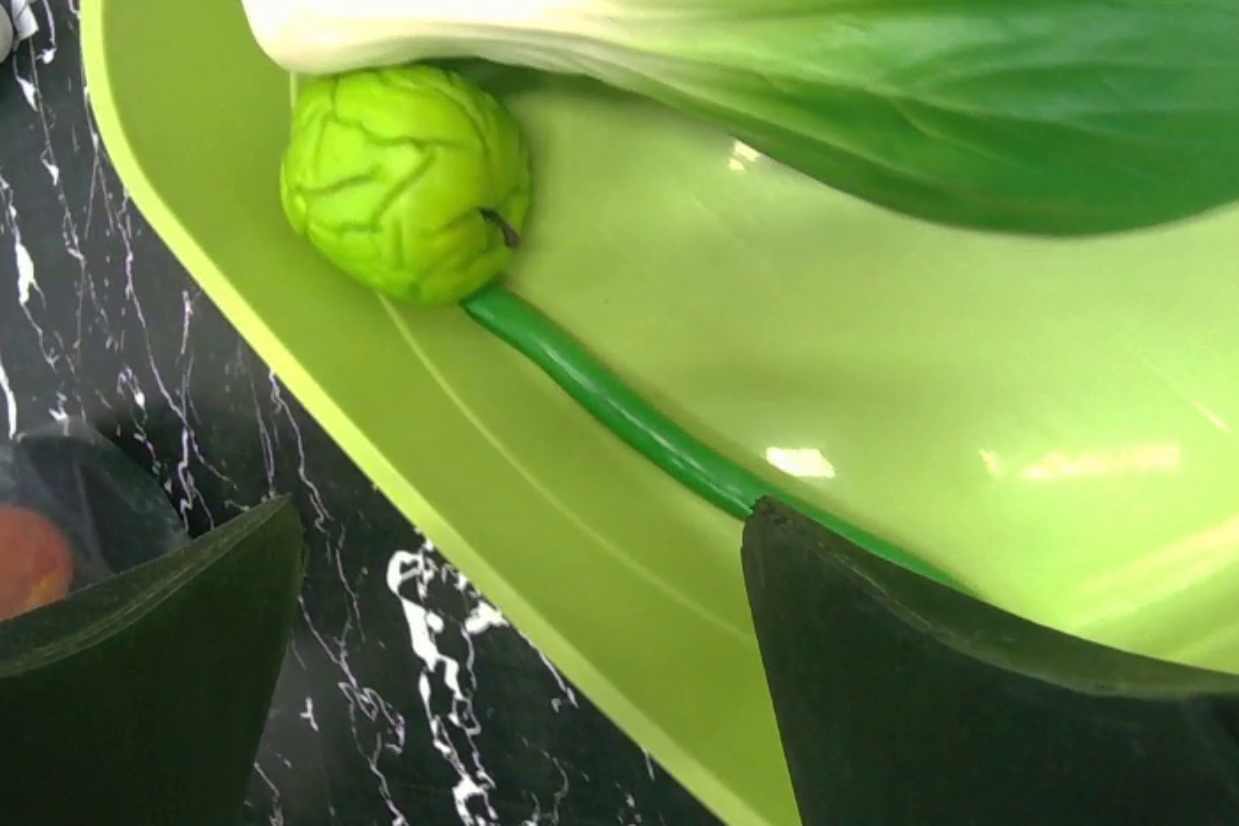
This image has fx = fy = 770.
(1) What does the round green fruit located at column 403, row 181 measure across (cm)?
Solution: 7
(2) Depth reading at the long green pepper located at column 612, row 414 (cm)?
Solution: 24
(3) What's the z-distance of the bok choy located at column 842, row 68 from the camera (cm)?
Solution: 16
(4) Find the depth of the round green fruit located at column 403, row 181. In cm, please.
Solution: 19
